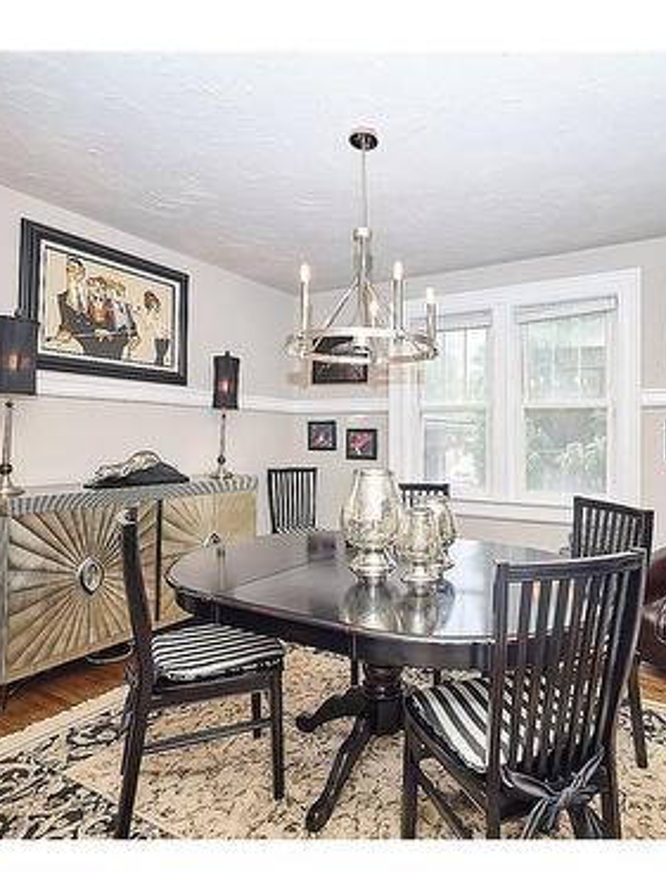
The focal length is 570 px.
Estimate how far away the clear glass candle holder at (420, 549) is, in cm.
190.7
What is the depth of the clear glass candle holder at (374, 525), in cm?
198.9
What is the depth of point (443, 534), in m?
2.090
